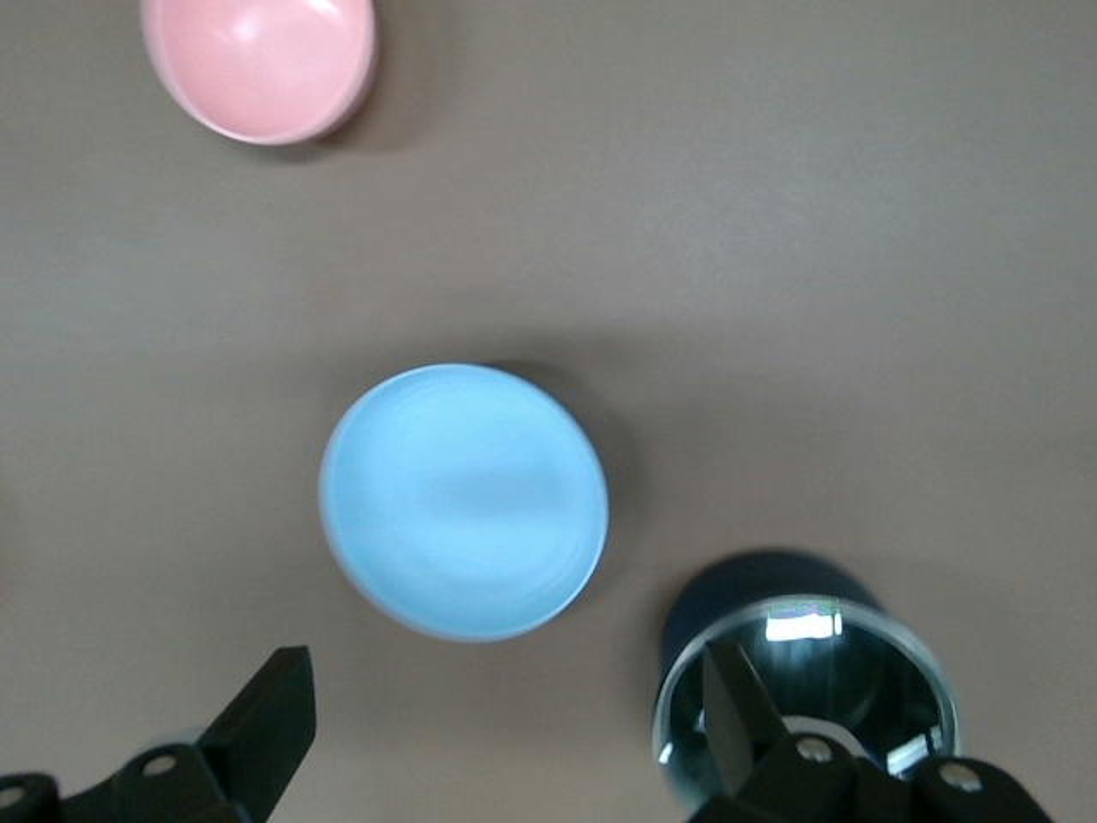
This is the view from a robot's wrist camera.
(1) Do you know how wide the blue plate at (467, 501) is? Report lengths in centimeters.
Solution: 19.7
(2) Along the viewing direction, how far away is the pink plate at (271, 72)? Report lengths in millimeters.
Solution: 433
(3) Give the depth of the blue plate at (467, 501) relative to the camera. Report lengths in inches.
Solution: 18.8
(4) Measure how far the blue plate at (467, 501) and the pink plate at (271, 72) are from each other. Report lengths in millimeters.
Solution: 316
